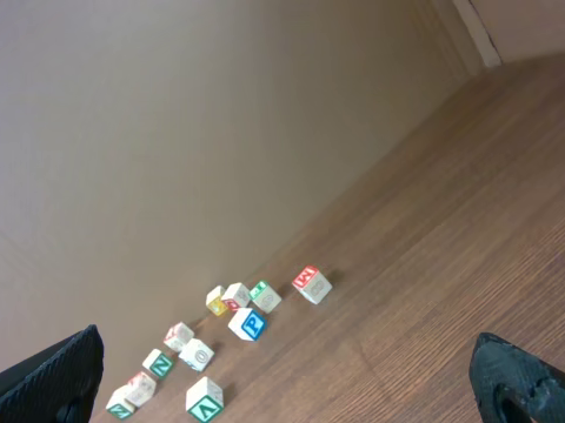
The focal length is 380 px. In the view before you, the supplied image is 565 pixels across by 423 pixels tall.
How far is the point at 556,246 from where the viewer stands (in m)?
0.295

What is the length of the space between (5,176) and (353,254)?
0.489 metres

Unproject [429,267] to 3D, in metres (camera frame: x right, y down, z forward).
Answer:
(0.144, 0.055, 0.374)

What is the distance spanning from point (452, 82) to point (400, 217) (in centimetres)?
32.7

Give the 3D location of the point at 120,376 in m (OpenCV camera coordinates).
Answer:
(-0.269, 0.275, 0.636)

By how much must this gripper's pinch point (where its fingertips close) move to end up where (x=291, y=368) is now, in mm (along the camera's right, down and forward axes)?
(8, 128, 300)

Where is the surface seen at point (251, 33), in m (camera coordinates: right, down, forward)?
(-0.046, -0.265, 0.565)

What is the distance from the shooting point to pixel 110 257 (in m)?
0.593

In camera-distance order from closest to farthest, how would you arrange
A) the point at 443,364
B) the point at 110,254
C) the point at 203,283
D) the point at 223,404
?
1. the point at 443,364
2. the point at 223,404
3. the point at 110,254
4. the point at 203,283

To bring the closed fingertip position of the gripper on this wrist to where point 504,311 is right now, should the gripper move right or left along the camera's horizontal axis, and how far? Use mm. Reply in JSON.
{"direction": "right", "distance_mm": 165}

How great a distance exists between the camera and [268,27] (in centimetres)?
56.9

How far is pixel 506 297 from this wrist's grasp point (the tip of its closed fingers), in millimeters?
262

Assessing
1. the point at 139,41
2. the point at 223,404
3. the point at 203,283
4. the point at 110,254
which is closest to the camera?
the point at 223,404

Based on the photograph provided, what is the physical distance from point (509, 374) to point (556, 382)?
0.012 m

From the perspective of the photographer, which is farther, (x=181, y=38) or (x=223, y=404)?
(x=181, y=38)

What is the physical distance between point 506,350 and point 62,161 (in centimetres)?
59.6

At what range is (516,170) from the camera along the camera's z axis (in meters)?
0.397

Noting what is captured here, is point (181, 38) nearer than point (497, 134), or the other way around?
point (497, 134)

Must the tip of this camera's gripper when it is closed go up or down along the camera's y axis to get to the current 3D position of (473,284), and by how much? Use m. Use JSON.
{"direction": "down", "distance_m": 0.028}

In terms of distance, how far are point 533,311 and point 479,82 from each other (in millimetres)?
488

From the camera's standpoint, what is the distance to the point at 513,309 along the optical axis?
0.278 metres

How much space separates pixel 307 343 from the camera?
40.9 cm

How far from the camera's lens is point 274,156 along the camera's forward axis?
616 mm

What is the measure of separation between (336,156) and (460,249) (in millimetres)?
314

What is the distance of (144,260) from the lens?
0.606 meters

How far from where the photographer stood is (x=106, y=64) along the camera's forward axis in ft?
1.732

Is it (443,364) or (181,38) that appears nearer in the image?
(443,364)
